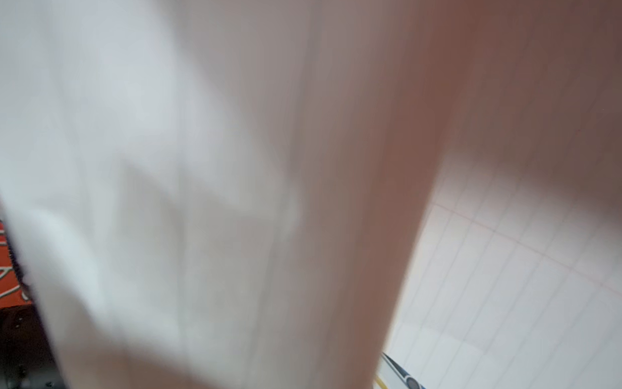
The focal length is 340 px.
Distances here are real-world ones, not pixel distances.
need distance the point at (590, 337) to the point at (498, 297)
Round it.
3 cm
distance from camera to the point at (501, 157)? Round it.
14 cm
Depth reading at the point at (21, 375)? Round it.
17 cm
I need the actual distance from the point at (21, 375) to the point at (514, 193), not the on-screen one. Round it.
27 cm
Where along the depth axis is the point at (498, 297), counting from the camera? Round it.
14 cm
